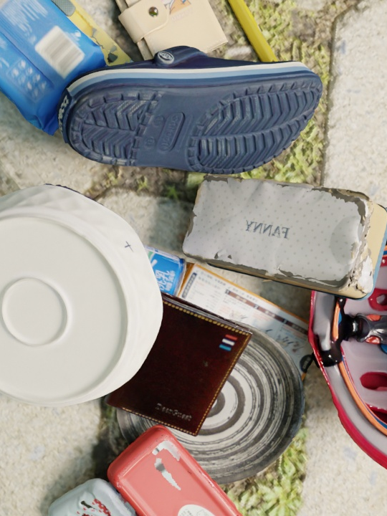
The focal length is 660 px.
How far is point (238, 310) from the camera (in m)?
0.638
